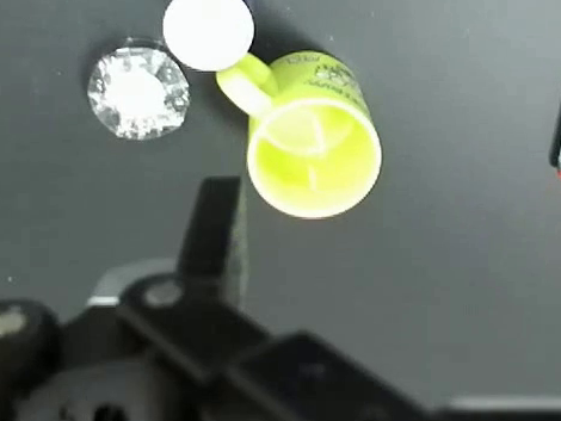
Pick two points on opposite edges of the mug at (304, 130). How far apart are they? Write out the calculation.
True size ≈ 11.7 cm
Endpoints: (280, 58), (334, 215)
Size in pixels = √((334 − 280)² + (215 − 58)²) = 166 px
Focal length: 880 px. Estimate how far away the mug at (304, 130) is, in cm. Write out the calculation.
Depth = focal length × true size ÷ size in pixels = 880 × 11.7 ÷ 166 = 62.0 cm
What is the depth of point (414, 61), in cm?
64.9
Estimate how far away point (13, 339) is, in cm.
10.4
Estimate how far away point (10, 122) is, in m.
0.644
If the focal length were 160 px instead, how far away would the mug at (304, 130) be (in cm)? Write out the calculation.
Depth = focal length × true size ÷ size in pixels = 160 × 11.7 ÷ 166 = 11.3 cm
